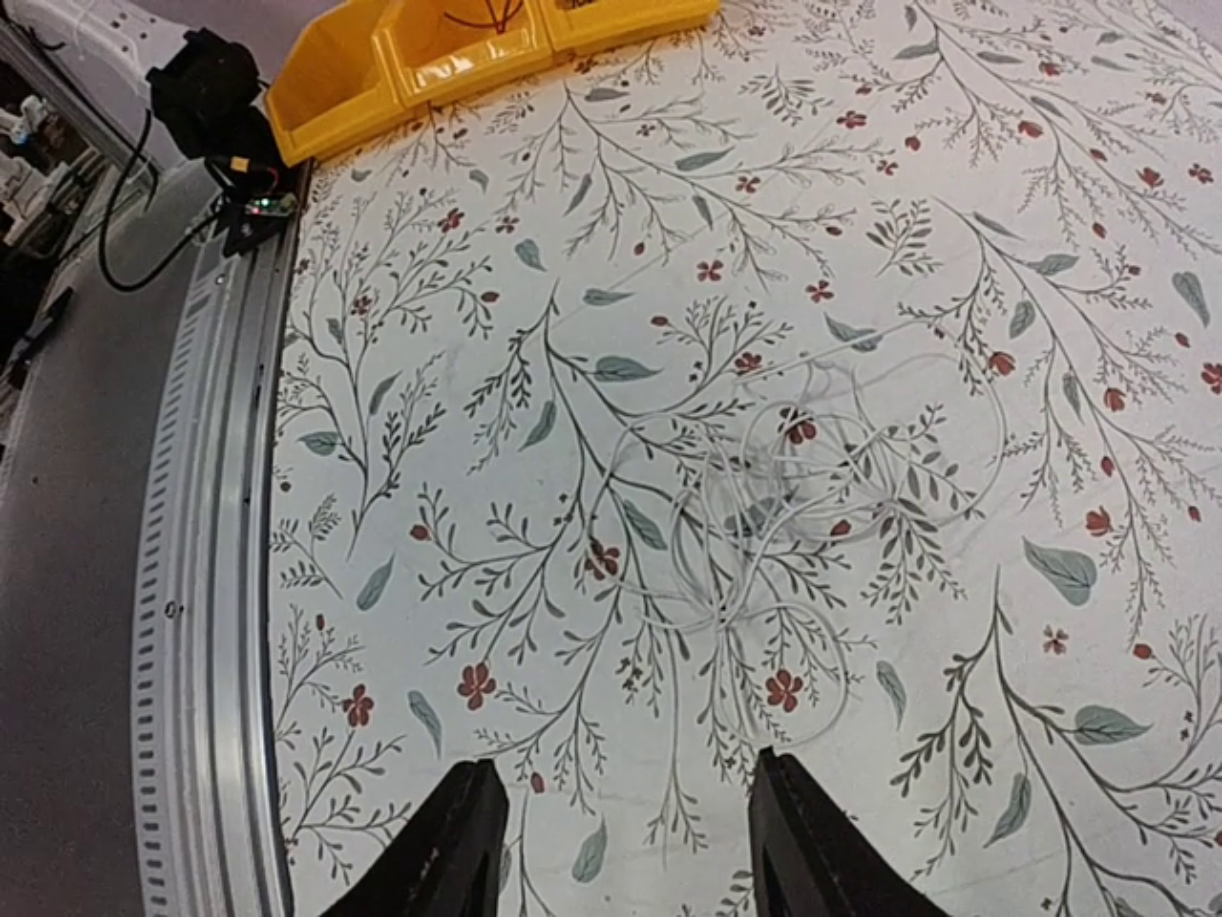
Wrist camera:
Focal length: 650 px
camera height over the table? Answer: 9.4 inches
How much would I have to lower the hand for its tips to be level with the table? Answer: 5.4 inches
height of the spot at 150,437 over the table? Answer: 0.0 inches
